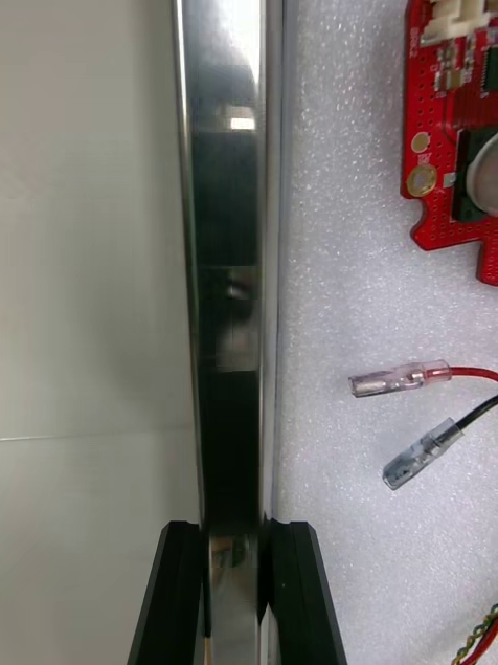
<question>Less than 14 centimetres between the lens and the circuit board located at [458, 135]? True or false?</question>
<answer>true</answer>
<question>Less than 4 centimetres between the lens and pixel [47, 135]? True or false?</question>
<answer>false</answer>
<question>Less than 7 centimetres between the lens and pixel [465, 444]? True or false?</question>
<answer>false</answer>
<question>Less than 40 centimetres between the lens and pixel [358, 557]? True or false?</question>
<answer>true</answer>
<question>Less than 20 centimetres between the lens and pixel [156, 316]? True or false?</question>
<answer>true</answer>
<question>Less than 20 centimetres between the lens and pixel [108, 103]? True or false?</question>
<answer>true</answer>
